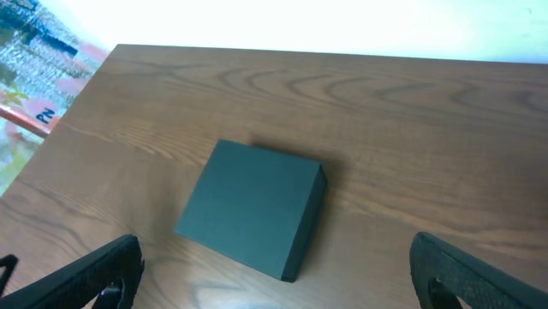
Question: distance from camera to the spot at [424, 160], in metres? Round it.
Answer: 0.47

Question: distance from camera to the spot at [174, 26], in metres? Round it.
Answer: 0.81

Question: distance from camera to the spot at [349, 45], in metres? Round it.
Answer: 0.62

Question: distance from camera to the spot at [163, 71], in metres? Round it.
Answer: 0.83

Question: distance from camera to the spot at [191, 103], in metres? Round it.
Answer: 0.72

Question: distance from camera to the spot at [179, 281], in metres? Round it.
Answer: 0.51

